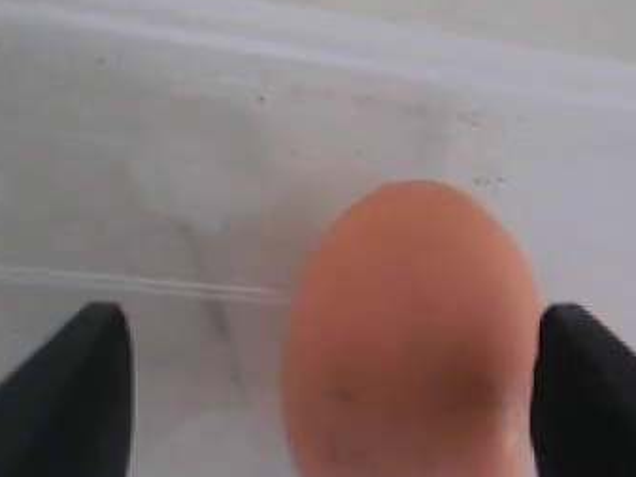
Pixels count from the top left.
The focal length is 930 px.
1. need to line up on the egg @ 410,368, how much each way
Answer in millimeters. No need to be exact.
9 millimetres right, then 6 millimetres down
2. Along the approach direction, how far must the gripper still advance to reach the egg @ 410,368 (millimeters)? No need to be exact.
8 millimetres
